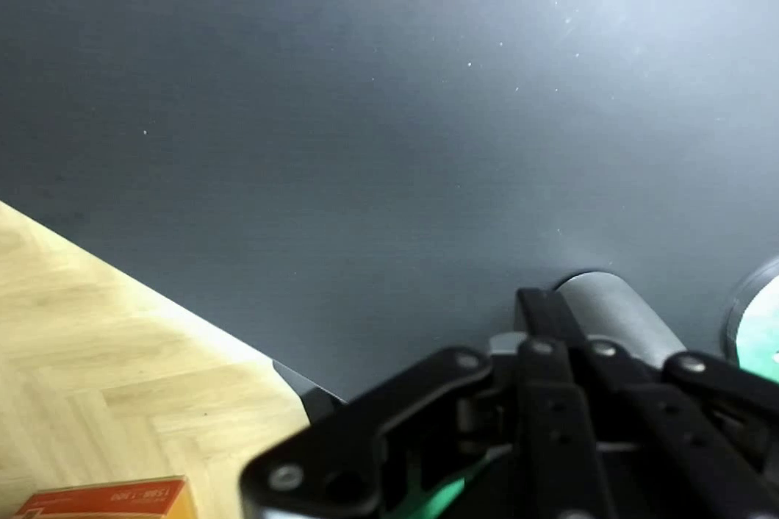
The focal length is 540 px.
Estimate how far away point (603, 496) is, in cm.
7.4
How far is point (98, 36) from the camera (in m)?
0.434
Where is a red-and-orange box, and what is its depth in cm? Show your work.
Position in the image: (112, 504)
Opposite edges: (24, 502), (193, 502)
Size in pixels = 193 − 24 = 169 px
Real size ≈ 48.8 cm
Distance = focal length × real size ÷ size in pixels = 540 × 48.8 ÷ 169 = 155.9 cm
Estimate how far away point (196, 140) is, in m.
0.464
